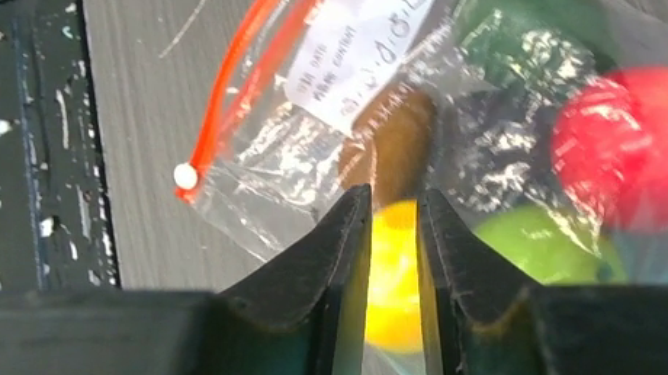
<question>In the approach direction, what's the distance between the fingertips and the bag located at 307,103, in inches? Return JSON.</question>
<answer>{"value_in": 5.3}</answer>
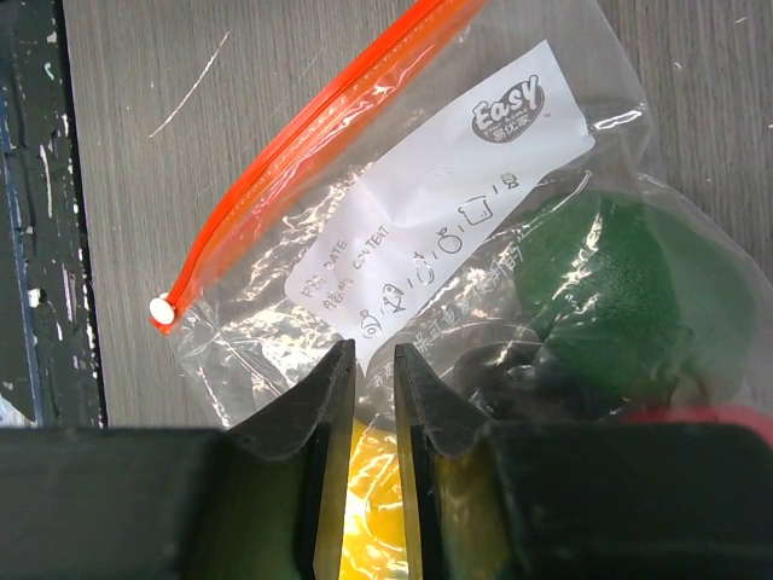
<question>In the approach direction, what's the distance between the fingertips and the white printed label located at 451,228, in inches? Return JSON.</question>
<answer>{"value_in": 1.8}</answer>
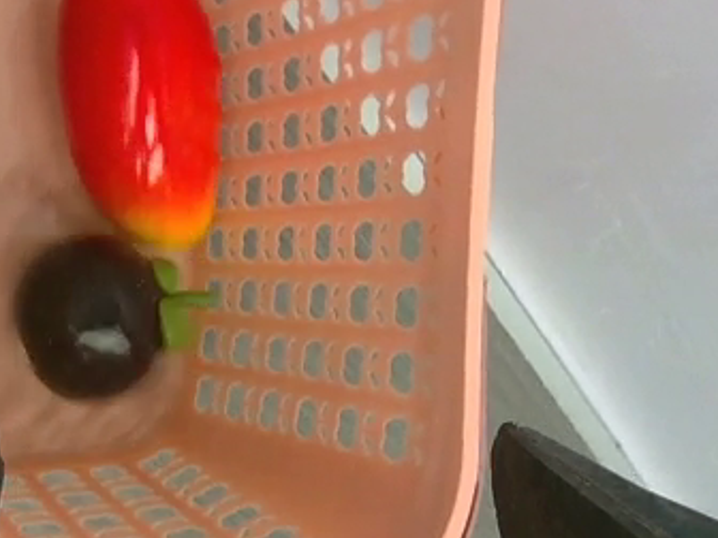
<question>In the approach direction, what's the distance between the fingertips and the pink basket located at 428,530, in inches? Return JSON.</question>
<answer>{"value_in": 1.4}</answer>
